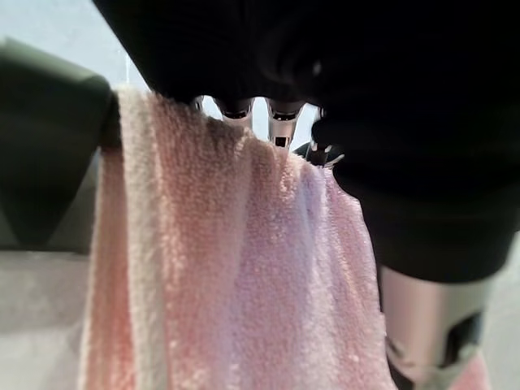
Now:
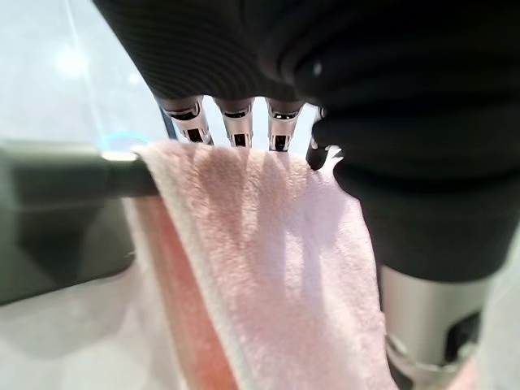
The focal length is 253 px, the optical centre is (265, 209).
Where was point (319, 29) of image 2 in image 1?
on the gripper
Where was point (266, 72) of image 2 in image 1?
on the gripper
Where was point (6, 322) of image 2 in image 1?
out of view
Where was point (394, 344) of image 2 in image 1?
on the gripper
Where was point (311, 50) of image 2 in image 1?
on the gripper
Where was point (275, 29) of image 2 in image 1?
on the gripper
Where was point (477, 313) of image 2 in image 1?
on the gripper
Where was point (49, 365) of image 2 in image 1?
out of view
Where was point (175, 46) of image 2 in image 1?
on the gripper
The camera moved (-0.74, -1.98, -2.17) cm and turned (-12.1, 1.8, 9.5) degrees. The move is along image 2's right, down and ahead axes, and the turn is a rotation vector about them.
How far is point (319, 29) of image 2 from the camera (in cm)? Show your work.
Match in image 1: it moves with the camera, so can't triangulate
Estimated depth: about 5.4 cm
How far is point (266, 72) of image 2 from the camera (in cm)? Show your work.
Match in image 1: it moves with the camera, so can't triangulate
Estimated depth: about 7.2 cm
